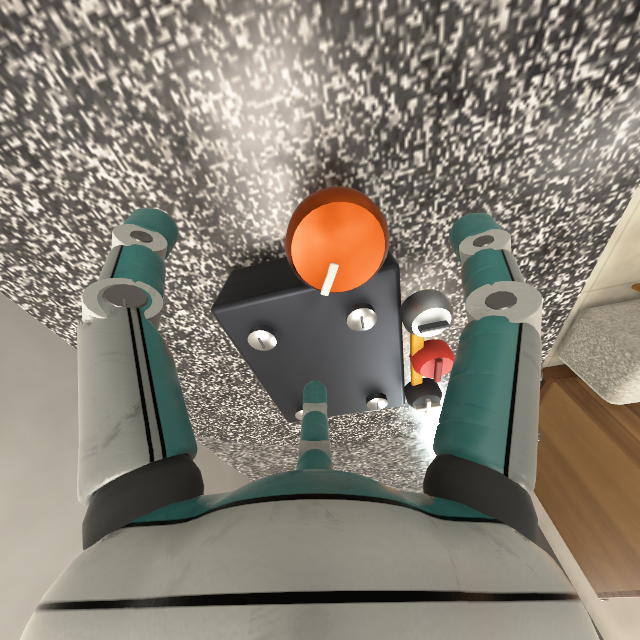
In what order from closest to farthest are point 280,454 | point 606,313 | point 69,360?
point 280,454
point 69,360
point 606,313

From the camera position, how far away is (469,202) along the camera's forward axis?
0.297m

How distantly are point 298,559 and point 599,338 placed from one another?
218.4 centimetres

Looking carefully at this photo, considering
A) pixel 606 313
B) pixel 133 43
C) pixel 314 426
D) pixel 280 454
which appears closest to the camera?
pixel 314 426

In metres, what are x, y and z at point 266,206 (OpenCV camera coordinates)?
(-0.067, -0.142, 0.294)

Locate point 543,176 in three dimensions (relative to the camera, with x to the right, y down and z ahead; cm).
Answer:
(26.6, -17.1, 28.1)

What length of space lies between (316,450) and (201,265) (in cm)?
31.3

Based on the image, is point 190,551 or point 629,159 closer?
point 190,551

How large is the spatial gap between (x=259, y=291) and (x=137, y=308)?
209 millimetres

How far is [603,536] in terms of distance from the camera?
1.645 metres

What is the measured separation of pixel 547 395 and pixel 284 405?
243.9cm

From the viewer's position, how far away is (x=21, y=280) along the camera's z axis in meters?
0.349

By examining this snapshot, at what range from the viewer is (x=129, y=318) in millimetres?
61

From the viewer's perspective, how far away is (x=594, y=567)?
178.2 centimetres

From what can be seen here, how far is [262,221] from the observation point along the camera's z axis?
305 millimetres

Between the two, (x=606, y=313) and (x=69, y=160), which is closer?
(x=69, y=160)

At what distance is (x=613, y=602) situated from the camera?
2726 mm

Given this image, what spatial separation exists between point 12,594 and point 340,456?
1.069 meters

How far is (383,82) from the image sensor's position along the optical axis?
22.7cm

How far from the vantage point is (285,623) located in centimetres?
1.9

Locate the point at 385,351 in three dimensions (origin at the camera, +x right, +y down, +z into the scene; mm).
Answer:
(89, 43, 321)

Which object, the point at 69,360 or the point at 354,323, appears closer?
the point at 354,323

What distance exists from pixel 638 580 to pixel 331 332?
2.789 metres
